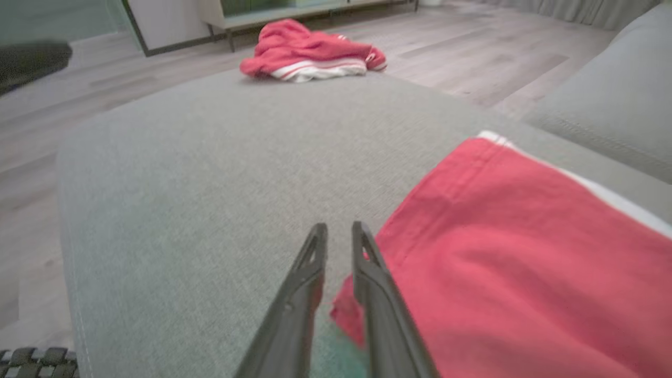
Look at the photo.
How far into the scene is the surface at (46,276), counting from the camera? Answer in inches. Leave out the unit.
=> 23.1
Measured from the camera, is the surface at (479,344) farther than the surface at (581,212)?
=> No
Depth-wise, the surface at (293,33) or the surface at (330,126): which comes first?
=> surface at (330,126)
